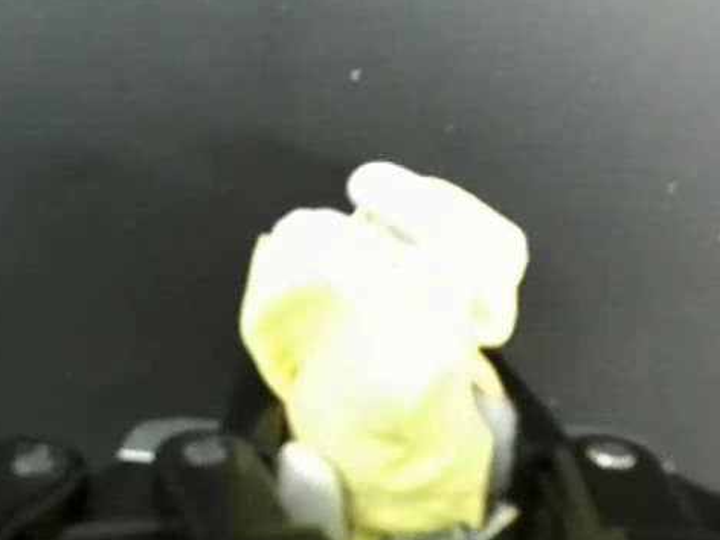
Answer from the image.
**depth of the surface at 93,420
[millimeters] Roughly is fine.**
173 mm.

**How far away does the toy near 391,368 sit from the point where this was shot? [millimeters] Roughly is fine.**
141 mm.

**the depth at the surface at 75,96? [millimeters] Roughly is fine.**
155 mm.

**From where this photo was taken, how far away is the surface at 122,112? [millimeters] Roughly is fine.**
157 mm.

